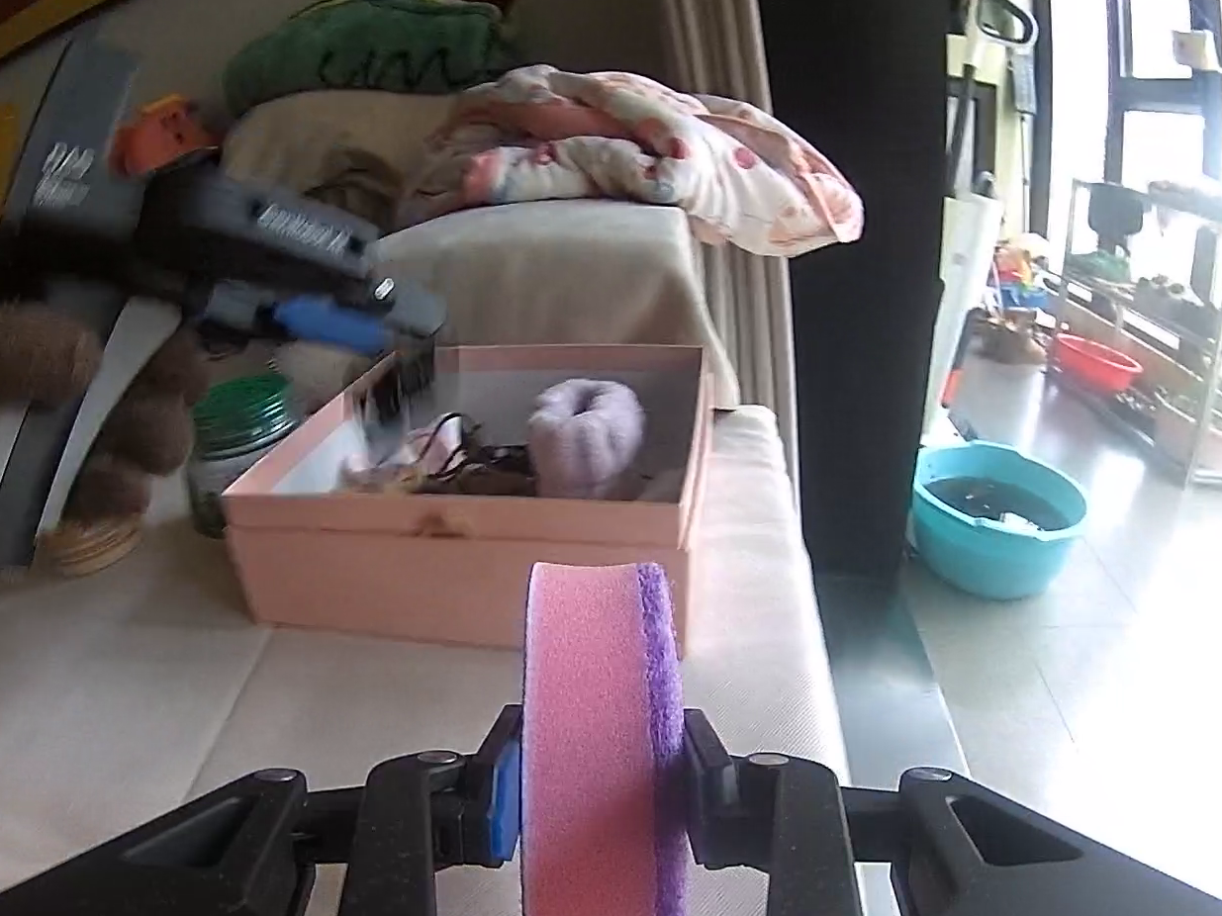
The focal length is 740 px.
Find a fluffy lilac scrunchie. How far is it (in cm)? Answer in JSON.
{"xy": [588, 437], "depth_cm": 32.3}
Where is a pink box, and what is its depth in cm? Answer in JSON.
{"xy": [472, 566], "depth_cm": 28.1}
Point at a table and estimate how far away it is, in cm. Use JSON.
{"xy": [96, 675], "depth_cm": 29.2}
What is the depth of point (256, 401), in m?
0.349
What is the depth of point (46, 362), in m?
0.151
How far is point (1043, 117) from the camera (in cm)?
250.2
